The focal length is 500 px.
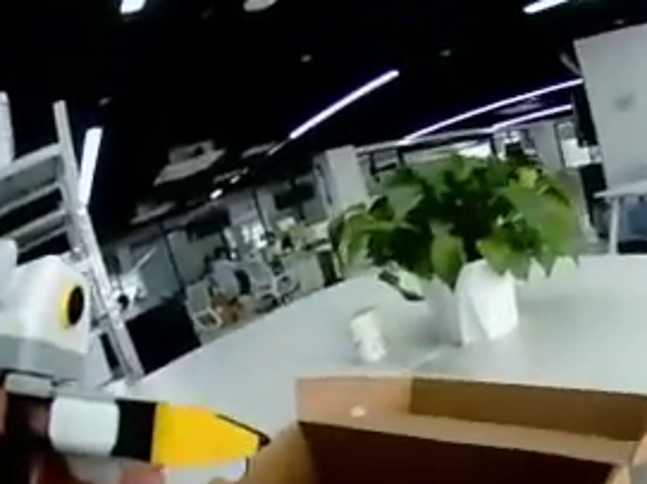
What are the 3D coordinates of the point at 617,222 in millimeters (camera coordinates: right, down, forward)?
(2233, -271, 3492)

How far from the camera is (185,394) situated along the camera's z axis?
1.086 meters

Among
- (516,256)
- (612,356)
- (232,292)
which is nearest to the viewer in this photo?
(612,356)

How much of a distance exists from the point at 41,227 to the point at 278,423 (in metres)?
3.064

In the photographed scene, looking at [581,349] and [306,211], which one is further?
[306,211]

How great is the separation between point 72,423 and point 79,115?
14.532 ft

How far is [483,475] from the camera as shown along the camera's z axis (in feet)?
0.886

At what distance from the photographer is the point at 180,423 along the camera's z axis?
0.207 m

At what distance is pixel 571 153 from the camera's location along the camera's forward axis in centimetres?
576.9

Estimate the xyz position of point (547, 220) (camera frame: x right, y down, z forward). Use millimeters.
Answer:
(311, -42, 669)

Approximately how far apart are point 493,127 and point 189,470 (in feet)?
20.292

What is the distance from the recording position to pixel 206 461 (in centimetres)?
20.4

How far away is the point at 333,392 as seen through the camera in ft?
1.513

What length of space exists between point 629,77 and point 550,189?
5.213 metres

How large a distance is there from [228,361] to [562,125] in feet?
19.343

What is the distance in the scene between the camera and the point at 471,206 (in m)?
0.685

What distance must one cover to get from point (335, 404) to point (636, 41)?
5.717m

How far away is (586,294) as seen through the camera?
822 mm

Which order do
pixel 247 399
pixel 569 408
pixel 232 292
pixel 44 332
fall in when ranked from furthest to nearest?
1. pixel 232 292
2. pixel 247 399
3. pixel 569 408
4. pixel 44 332

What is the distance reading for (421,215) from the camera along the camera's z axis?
2.290ft

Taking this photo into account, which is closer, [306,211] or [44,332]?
[44,332]

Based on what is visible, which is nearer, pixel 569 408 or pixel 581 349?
pixel 569 408

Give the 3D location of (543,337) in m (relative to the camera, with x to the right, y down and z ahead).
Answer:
(0.315, 0.131, 0.668)
